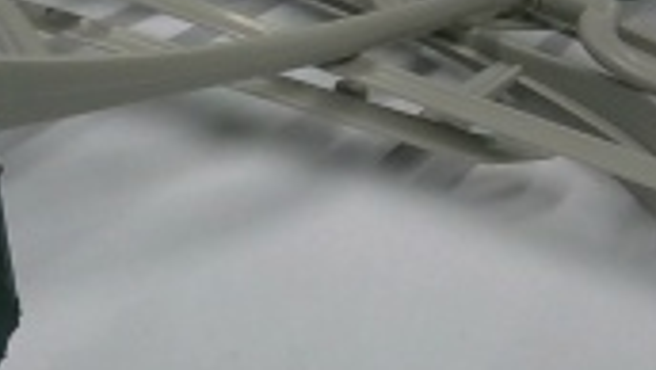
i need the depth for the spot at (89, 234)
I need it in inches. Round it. 8 inches
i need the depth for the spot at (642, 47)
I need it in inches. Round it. 11 inches
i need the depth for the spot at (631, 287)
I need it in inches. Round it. 8 inches
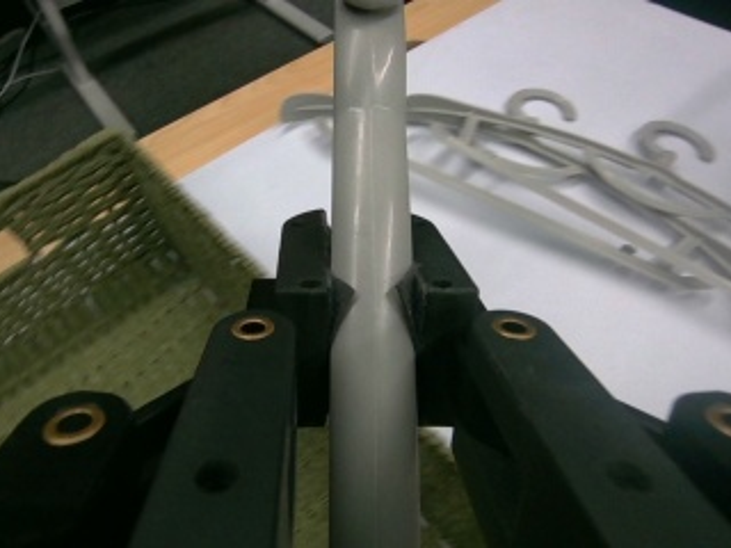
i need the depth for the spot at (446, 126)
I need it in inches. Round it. 19 inches
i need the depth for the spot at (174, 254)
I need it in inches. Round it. 15 inches
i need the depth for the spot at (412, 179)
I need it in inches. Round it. 18 inches
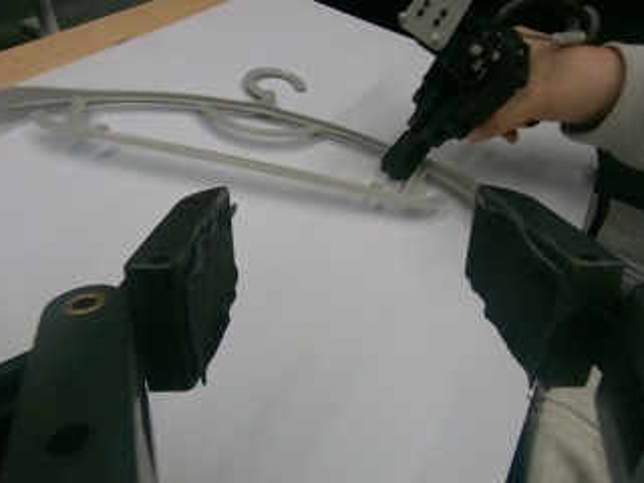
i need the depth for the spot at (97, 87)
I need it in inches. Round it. 17 inches
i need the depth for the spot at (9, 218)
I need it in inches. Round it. 12 inches
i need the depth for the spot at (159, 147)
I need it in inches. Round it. 15 inches
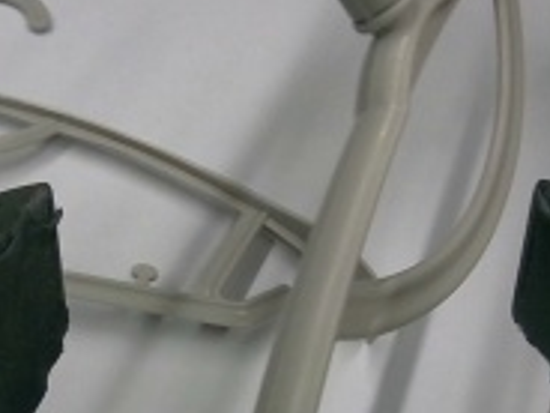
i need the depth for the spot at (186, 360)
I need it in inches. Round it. 10 inches
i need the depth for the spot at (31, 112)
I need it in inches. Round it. 12 inches
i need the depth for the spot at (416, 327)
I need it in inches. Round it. 11 inches
